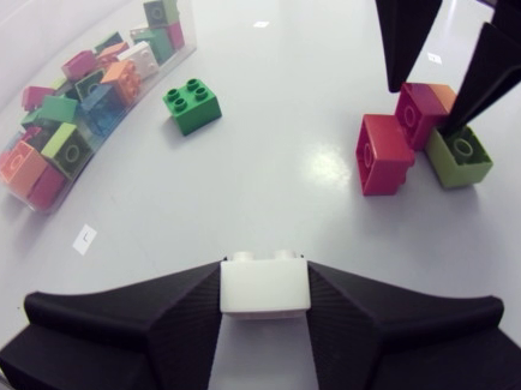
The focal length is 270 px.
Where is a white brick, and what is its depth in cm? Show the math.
Pixel: (265, 288)
Edges: (265, 259), (265, 316)
Span in pixels = 316 - 259 = 57 px
Actual span ≈ 2.1 cm
Depth = focal length * actual span / span in pixels = 270 * 2.1 / 57 = 9.9 cm
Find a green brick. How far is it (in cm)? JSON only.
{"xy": [191, 105], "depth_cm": 17.1}
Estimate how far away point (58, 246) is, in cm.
14.7
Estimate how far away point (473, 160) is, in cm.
12.9
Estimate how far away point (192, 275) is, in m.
0.082
